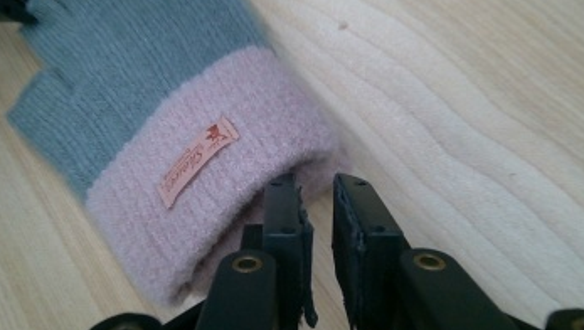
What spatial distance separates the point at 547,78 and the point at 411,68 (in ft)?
0.173

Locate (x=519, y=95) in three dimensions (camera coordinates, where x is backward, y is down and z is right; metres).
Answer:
(-0.147, -0.028, 0.090)

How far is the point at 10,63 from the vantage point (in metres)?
0.175

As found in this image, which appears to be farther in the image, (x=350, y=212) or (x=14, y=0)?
(x=14, y=0)

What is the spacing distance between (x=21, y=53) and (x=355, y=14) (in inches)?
6.34

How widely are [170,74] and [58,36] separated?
62mm

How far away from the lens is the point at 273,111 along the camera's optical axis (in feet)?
0.401

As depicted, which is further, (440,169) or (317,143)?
(440,169)

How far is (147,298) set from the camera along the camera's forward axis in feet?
0.457

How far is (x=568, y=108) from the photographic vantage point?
0.144 metres

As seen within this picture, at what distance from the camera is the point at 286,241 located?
73 millimetres

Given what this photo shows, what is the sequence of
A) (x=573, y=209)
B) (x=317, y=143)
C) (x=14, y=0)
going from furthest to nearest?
1. (x=14, y=0)
2. (x=573, y=209)
3. (x=317, y=143)

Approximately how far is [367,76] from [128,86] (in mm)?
102

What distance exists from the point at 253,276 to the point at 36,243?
5.23 inches

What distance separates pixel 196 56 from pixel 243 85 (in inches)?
1.51

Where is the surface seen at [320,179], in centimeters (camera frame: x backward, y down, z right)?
(-12.1, 0.5, 0.9)

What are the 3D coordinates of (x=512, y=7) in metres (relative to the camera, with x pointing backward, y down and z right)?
(-0.157, -0.066, 0.093)

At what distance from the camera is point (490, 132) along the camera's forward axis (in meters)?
0.144

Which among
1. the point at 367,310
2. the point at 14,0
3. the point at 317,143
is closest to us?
the point at 367,310

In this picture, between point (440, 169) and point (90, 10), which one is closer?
point (440, 169)

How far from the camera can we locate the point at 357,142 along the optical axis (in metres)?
0.148

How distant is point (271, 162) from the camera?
0.357 ft

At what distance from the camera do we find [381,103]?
0.152 meters
